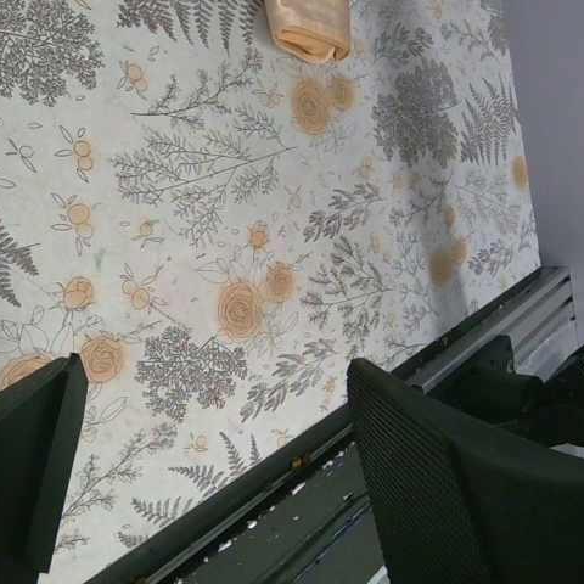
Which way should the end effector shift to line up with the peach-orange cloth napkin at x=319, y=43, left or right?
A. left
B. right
B

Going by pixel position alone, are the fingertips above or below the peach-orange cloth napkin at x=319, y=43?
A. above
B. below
B

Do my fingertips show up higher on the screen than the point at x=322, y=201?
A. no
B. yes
A

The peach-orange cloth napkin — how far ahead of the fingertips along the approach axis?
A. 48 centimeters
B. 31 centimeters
B

